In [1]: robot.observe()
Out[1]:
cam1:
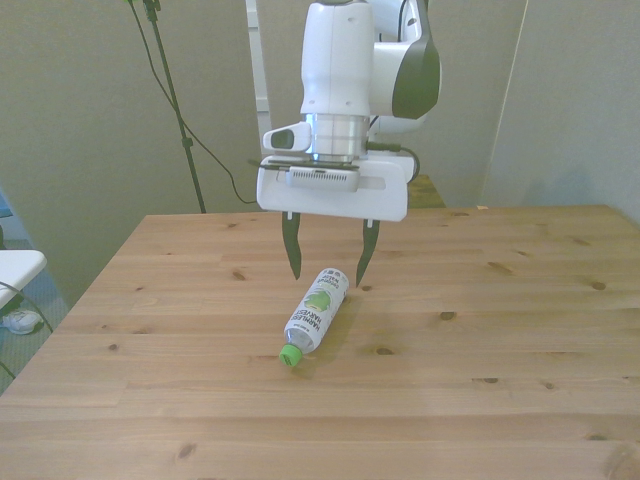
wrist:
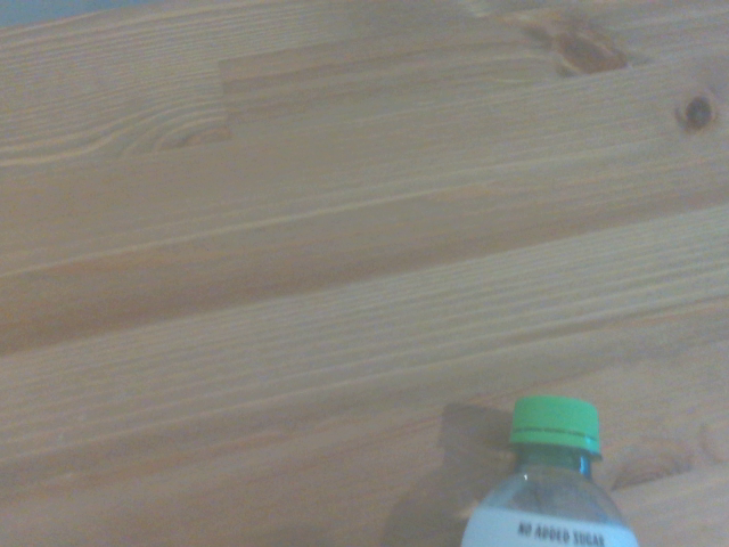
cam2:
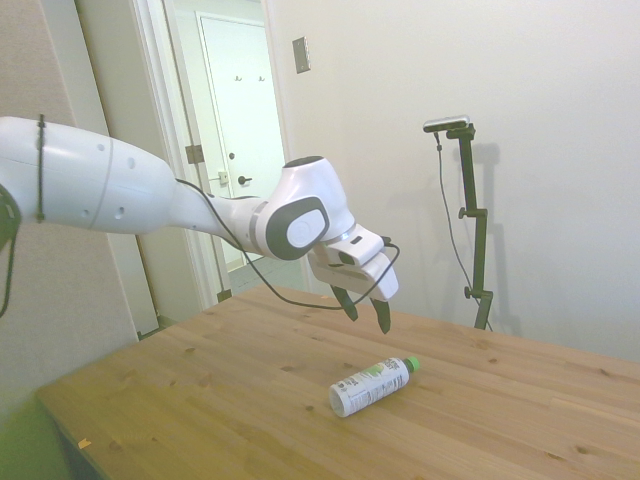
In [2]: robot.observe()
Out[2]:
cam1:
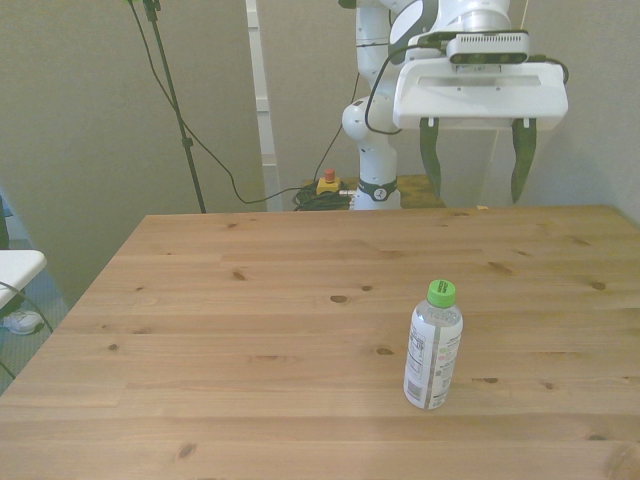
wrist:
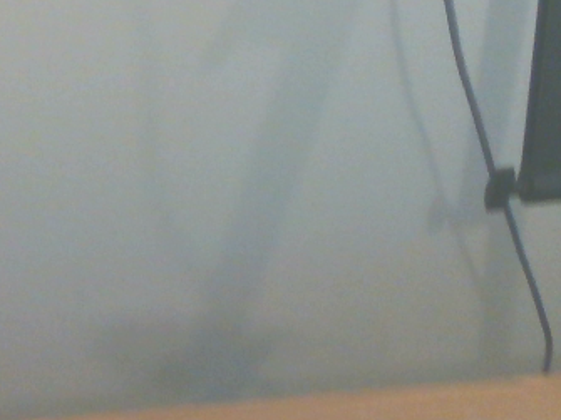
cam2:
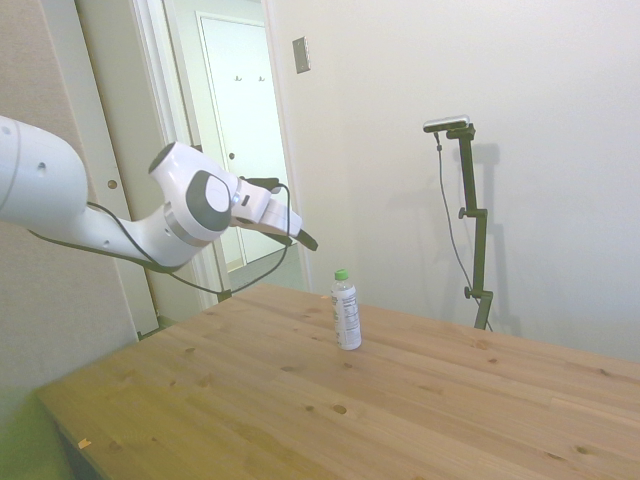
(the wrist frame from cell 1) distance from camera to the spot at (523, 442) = 247mm
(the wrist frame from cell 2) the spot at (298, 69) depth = 719mm
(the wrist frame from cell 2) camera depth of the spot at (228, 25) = 690mm
